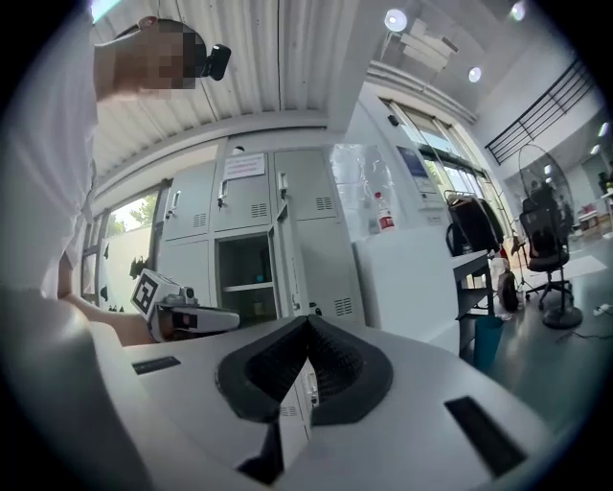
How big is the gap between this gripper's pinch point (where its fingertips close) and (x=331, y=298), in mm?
470

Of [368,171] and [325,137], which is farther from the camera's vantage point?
[325,137]

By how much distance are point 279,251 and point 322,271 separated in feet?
0.66

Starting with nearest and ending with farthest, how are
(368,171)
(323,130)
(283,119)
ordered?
(368,171)
(283,119)
(323,130)

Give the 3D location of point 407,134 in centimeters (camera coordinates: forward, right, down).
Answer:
(146.0, 137.8, -151.6)

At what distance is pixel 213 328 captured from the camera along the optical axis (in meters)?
0.17

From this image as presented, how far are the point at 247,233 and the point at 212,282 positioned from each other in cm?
25.2

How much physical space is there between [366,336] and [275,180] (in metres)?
0.70

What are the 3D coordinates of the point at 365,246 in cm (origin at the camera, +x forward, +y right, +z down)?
(54.5, 22.9, 0.7)

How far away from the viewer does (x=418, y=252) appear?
545 mm

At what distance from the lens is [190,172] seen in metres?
0.63

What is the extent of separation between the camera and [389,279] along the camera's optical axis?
0.51 m

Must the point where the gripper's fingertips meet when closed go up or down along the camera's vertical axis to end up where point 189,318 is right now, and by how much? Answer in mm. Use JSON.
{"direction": "down", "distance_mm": 51}

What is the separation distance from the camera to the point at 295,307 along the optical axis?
0.35 meters

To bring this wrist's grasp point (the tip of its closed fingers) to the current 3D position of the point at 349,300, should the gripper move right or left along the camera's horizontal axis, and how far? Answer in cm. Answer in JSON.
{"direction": "right", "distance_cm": 17.3}

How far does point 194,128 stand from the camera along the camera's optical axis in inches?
43.74

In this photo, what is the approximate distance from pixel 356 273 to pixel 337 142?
137.4cm

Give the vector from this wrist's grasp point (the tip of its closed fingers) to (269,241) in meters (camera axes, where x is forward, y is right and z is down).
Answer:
(0.469, -0.145, -0.069)

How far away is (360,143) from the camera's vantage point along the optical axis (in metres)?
1.31

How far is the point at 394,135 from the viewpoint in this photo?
1412 mm

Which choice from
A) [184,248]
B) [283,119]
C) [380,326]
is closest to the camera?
[380,326]

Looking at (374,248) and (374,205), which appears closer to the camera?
(374,248)

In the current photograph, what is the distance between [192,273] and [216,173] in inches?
20.19

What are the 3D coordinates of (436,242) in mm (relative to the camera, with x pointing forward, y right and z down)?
(568, 630, -15)

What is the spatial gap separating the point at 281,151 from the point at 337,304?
788mm

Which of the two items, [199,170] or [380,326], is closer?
[380,326]

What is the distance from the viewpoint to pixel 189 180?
24.43 inches
